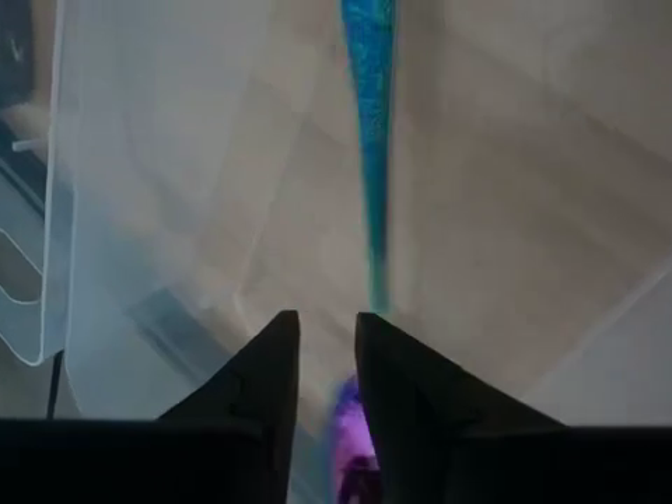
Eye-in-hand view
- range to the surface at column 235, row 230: 19.7 cm
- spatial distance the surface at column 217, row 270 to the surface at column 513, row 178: 13.5 cm
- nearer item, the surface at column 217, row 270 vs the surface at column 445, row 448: the surface at column 445, row 448
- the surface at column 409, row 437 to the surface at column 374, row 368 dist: 1.8 cm
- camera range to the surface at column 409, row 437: 7.4 cm
